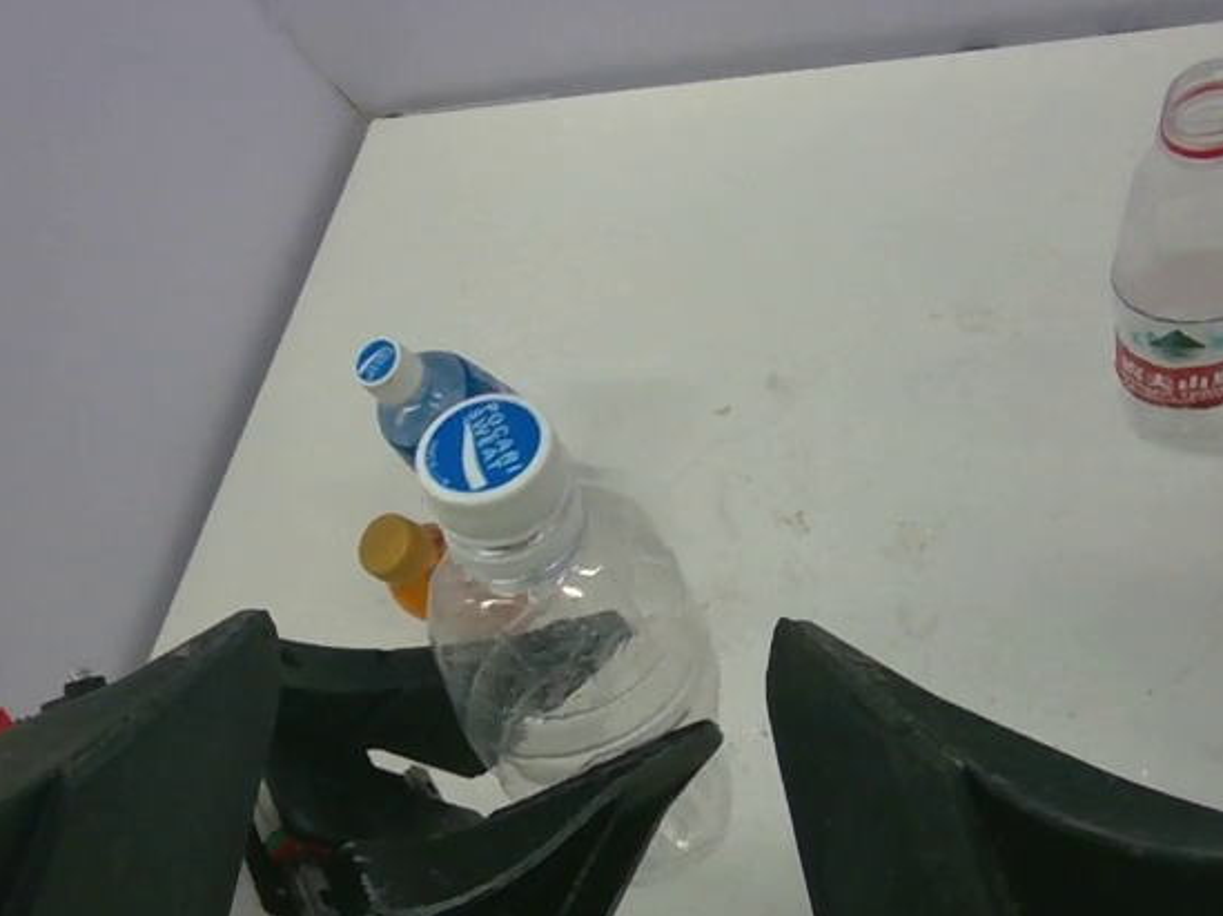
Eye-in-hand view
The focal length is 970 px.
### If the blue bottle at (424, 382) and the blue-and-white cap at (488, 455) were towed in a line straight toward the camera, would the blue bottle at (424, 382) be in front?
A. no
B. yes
A.

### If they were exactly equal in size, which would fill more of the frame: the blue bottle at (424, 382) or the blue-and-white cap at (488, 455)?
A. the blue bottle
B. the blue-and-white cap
B.

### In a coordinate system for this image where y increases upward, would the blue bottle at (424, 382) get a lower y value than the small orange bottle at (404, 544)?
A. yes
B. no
B.

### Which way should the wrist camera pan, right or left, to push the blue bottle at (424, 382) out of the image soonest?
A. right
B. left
A.

